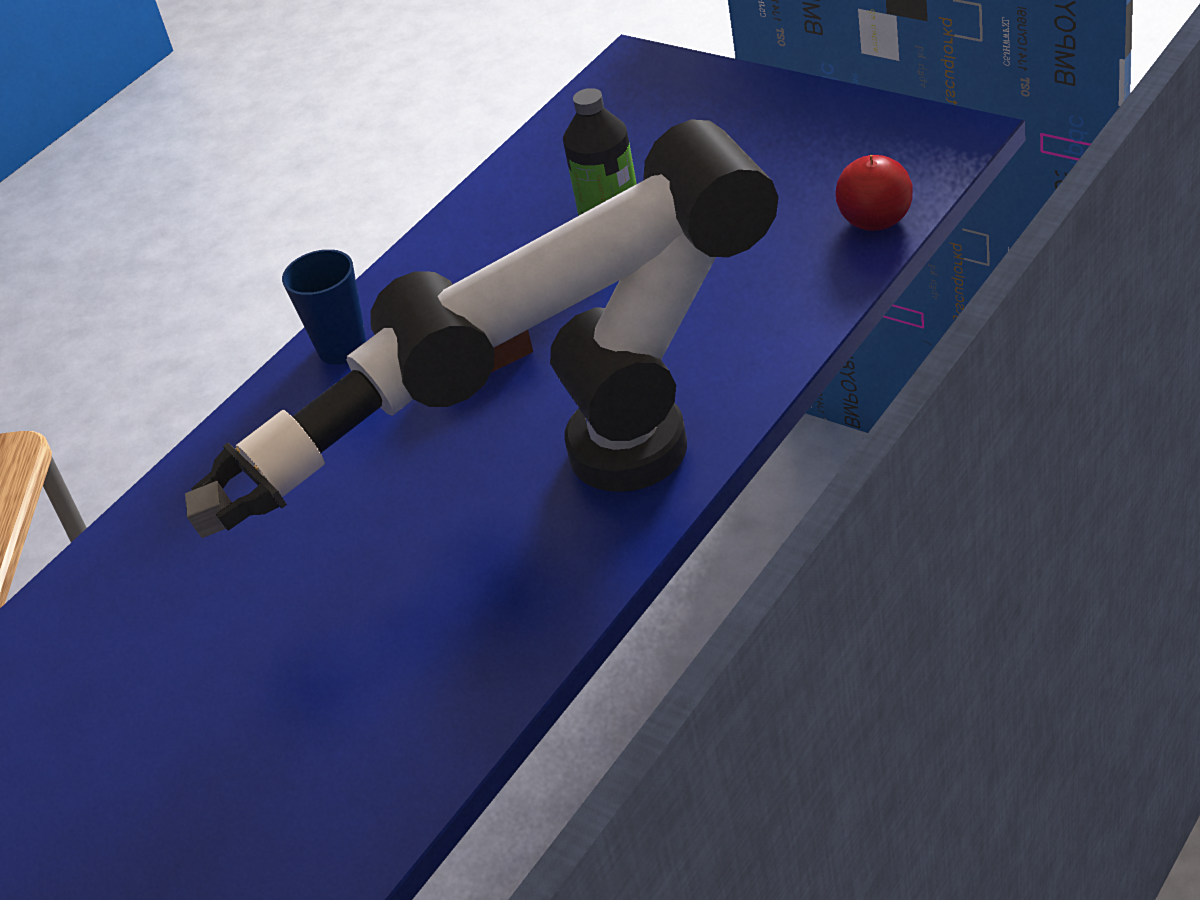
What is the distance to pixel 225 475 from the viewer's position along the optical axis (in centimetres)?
166.9

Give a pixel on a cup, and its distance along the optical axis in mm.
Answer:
(327, 302), 1904 mm

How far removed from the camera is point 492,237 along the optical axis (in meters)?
2.088

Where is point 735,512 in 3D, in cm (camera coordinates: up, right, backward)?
(-9.4, 20.4, -289.4)

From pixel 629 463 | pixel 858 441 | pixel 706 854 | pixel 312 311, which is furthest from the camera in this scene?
pixel 858 441

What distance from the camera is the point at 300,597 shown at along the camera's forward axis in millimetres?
1730

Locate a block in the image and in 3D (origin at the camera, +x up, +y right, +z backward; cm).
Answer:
[206, 508], at (-4.9, -33.2, -162.1)

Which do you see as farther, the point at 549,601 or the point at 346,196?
the point at 346,196

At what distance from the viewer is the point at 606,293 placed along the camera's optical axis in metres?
1.983

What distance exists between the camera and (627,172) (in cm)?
201.8

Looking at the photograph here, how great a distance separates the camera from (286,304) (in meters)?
3.465

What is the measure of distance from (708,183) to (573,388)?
0.769 ft

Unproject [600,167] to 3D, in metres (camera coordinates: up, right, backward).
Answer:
(0.294, 0.001, -1.996)

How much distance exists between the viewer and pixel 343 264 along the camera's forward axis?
1.944m

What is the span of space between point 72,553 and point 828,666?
2.872ft

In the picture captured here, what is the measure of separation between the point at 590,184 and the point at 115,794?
80.4 cm

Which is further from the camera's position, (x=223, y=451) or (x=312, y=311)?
(x=312, y=311)

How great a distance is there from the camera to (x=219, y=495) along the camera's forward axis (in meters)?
1.631

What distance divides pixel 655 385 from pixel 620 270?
0.112m
